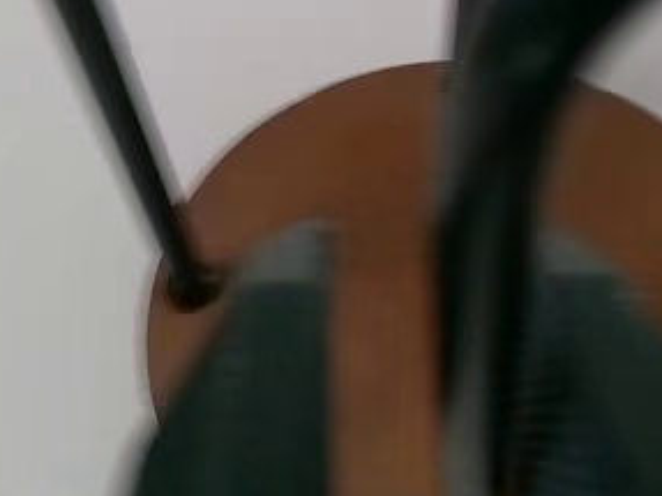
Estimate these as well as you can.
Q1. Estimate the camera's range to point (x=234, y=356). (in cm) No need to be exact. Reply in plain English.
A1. Along the camera's viewing axis, point (x=234, y=356) is 7 cm out.

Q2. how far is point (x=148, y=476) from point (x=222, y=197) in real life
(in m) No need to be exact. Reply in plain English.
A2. Point (x=222, y=197) and point (x=148, y=476) are 0.10 m apart.

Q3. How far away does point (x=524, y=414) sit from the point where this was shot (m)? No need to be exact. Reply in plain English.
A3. Looking through the camera, point (x=524, y=414) is about 0.08 m away.

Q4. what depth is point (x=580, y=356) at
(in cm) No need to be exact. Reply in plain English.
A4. From the viewpoint of this photo, point (x=580, y=356) is 7 cm away.

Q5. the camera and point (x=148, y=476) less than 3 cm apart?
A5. No

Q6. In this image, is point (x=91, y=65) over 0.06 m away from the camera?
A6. Yes

